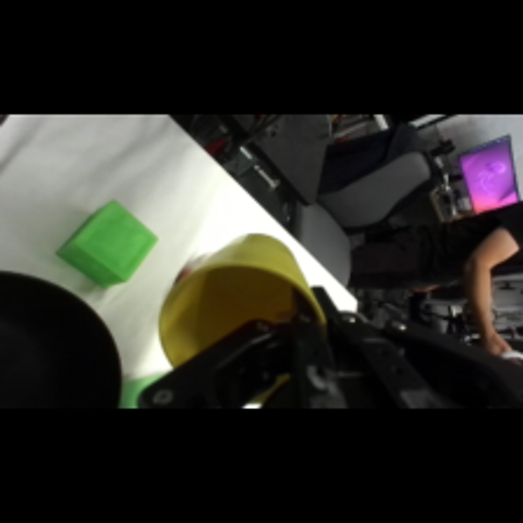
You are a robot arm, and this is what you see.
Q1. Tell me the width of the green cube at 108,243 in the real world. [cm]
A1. approximately 7.4 cm

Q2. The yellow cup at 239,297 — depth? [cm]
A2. approximately 19.6 cm

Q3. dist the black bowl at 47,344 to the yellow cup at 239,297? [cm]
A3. approximately 17.4 cm

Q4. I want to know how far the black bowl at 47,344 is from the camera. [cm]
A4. approximately 23.6 cm

